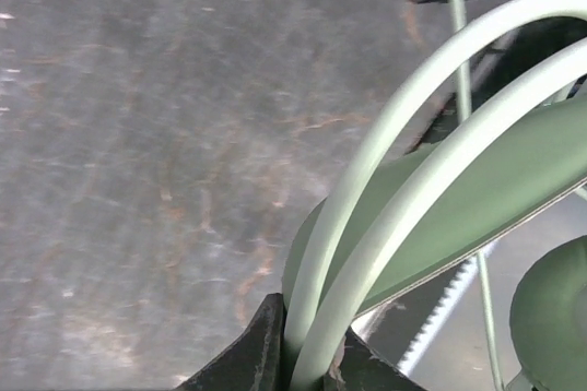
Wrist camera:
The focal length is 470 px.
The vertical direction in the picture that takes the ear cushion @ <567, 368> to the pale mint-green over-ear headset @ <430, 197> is up.
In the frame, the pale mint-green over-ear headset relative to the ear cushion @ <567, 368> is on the left.
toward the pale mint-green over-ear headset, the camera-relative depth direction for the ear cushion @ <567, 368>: closer
